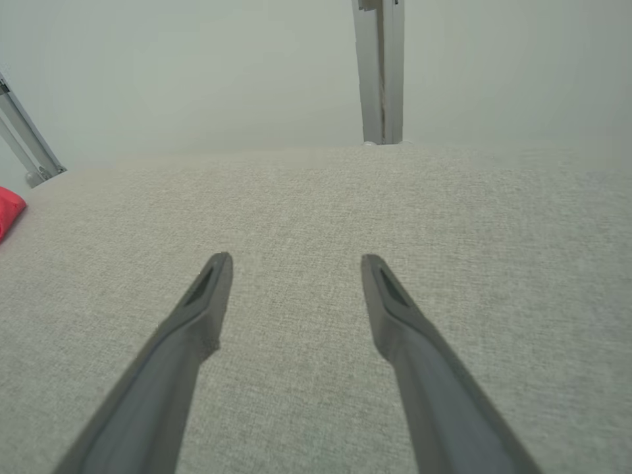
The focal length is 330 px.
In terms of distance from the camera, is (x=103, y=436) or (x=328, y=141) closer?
(x=103, y=436)

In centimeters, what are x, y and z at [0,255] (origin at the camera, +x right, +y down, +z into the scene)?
(-33.6, 2.0, 30.8)

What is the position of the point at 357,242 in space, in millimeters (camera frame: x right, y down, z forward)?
(28, 4, 229)

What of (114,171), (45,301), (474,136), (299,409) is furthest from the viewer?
(474,136)

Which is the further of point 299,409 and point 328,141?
point 328,141

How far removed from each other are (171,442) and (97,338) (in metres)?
0.186

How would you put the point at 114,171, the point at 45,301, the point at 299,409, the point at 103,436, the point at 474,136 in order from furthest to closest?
the point at 474,136, the point at 114,171, the point at 45,301, the point at 299,409, the point at 103,436

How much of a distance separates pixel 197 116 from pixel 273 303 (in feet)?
2.147

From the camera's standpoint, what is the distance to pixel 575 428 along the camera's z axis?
0.432 ft

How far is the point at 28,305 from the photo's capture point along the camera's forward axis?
238mm

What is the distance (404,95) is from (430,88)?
0.044m

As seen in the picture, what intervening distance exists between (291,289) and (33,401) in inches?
6.71

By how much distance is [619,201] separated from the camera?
22.9 cm

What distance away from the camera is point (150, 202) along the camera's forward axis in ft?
1.081

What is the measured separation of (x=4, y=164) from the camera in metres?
0.835

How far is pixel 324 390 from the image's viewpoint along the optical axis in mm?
155

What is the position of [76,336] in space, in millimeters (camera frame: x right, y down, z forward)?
(-164, 69, 205)

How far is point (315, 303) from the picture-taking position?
0.194 meters

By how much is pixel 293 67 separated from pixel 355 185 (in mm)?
425

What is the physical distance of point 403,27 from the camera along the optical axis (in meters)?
0.531

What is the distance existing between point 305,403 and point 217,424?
43 mm

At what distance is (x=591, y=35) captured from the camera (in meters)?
0.477

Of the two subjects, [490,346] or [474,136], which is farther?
[474,136]
